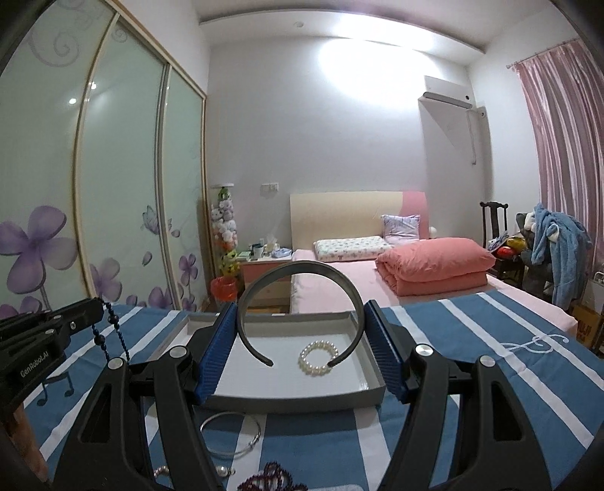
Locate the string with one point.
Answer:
(113, 332)

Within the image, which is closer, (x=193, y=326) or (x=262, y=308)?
(x=193, y=326)

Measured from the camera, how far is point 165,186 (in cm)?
149.2

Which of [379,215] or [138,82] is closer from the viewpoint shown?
[138,82]

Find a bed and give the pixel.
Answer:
(356, 278)

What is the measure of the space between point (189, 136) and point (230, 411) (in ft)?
7.360

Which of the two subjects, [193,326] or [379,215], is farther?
[379,215]

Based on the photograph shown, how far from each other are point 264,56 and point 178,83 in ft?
3.826

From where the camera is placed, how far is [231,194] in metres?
2.304

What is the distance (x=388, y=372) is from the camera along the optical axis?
0.076 metres

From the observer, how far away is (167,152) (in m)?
1.493

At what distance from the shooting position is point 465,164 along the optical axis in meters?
2.272

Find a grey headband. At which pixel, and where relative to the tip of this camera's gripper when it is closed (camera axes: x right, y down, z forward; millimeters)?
[298,269], offset (-3, -22, 7)

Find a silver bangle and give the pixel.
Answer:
[230, 434]

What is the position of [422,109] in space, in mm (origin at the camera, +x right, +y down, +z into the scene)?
(1442, -1617, 2155)

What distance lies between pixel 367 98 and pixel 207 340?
2.754 metres

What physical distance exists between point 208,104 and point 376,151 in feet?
6.356

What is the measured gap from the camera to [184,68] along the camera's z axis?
1.448 m

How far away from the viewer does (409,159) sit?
7.433 ft

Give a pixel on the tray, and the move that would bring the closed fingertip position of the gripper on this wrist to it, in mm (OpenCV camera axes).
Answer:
[295, 402], offset (-9, 139, 87)

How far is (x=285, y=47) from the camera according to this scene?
2.004 meters

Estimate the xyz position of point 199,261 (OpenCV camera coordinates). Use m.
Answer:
(-0.979, 0.152, 2.072)
